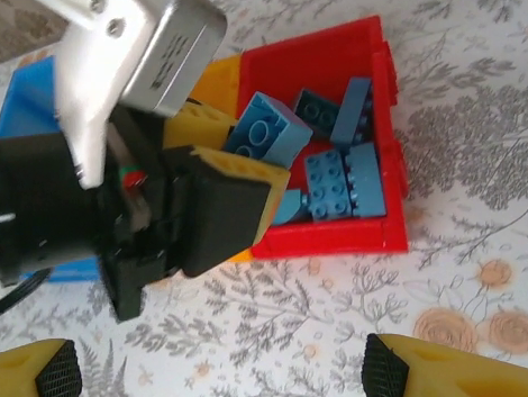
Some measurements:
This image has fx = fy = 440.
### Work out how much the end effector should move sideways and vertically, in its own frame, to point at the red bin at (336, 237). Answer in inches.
right: 4 inches; down: 4 inches

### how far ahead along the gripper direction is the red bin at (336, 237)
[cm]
around 21 centimetres

